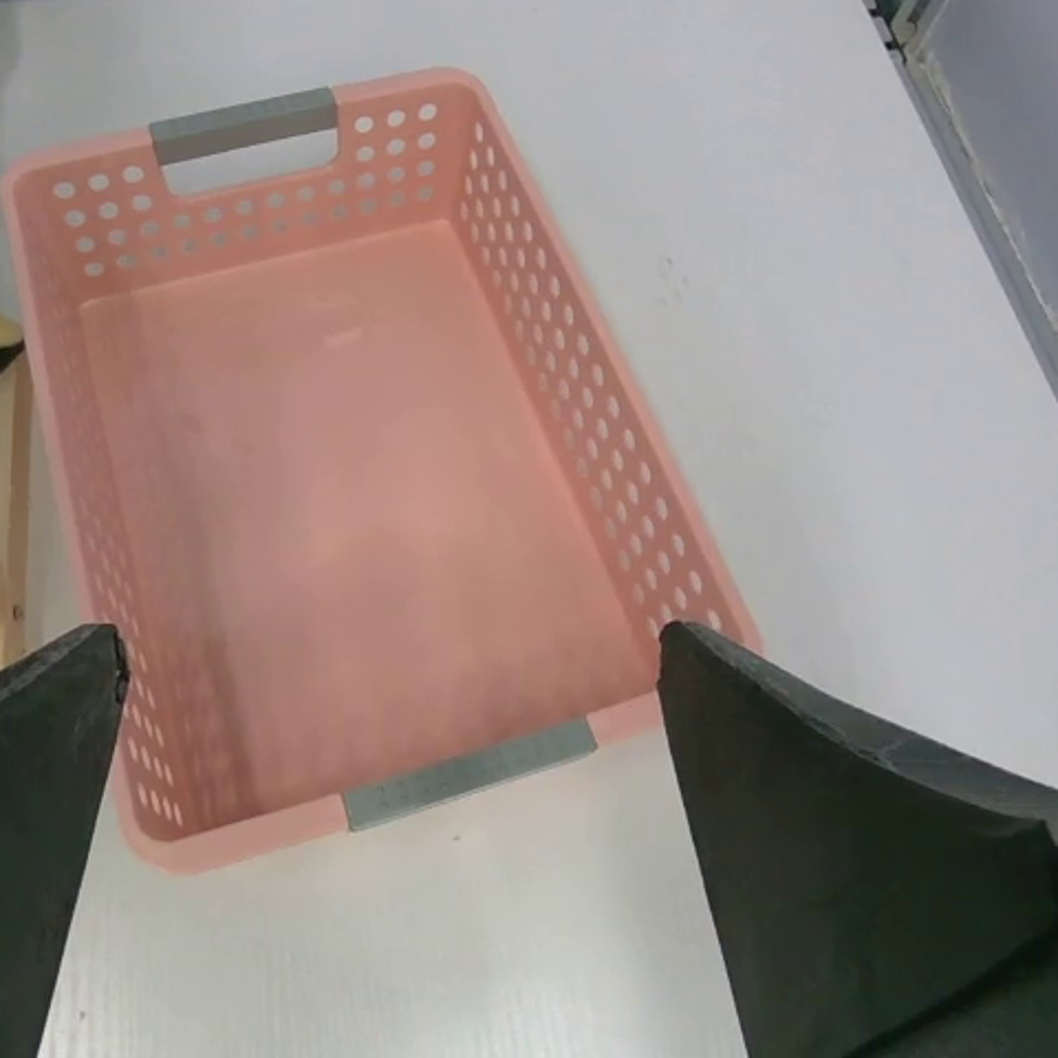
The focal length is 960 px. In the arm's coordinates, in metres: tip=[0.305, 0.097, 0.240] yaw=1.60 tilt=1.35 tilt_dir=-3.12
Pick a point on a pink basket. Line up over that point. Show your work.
Pink basket: at (391, 549)
Spot straight below the gripper: (383, 810)
Error right in the picture ≈ 0.003 m
Error up in the picture ≈ 0.123 m
Picture right, in the arm's axes = (cos(yaw), sin(yaw)) = (cos(1.60), sin(1.60)) = (-0.029, 1.000)
Picture up, in the arm's axes = (-sin(yaw), cos(yaw)) = (-1.000, -0.029)
Move = error right × picture right + error up × picture up = 0.003 × (-0.029, 1.000) + 0.123 × (-1.000, -0.029) = (-0.123, -0.001) m
New position = tip + move = (0.305, 0.097) + (-0.123, -0.001) = (0.182, 0.096) m
Length of the move = √((-0.123)² + (-0.001)²) = 0.123 m
Already lined up (within 0.02 m)? 0.123 ≥ 0.02, so no
